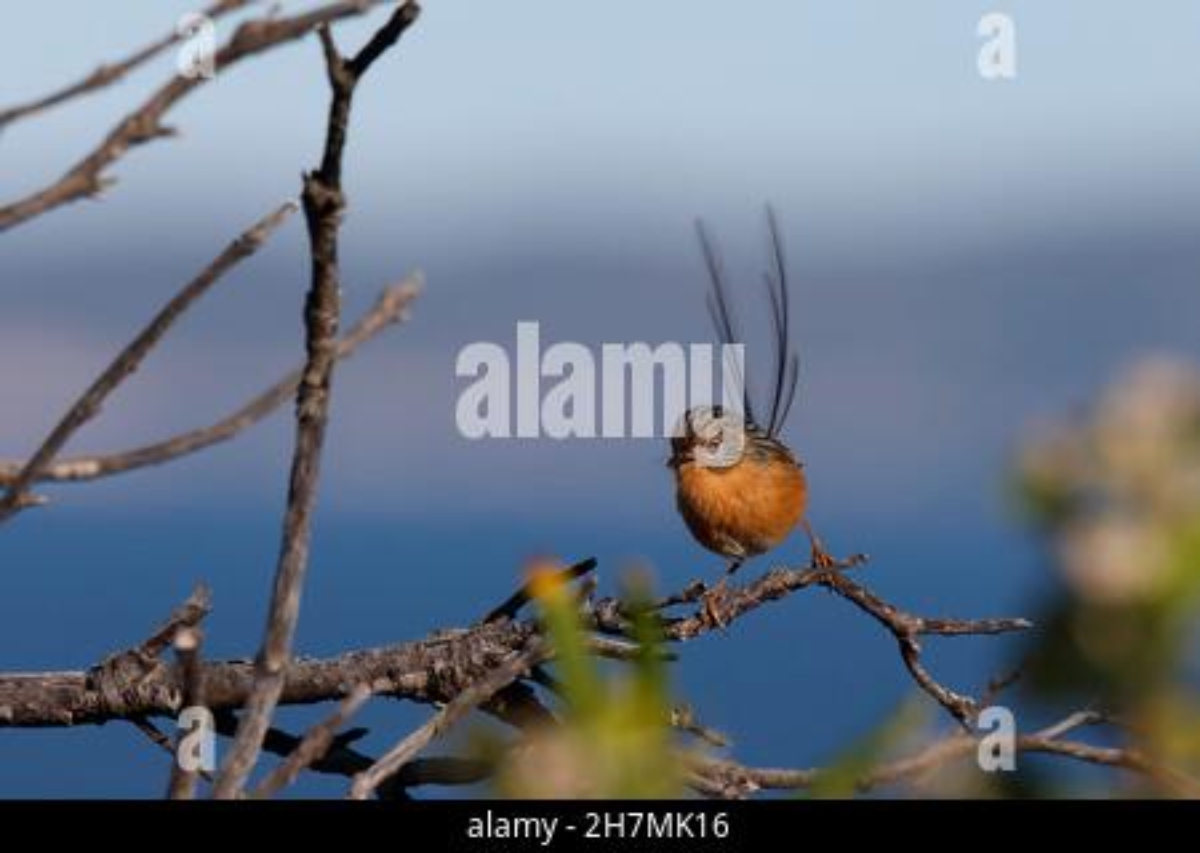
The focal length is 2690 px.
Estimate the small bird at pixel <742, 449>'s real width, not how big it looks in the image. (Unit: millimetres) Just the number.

40

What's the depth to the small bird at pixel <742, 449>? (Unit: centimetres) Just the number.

83.1

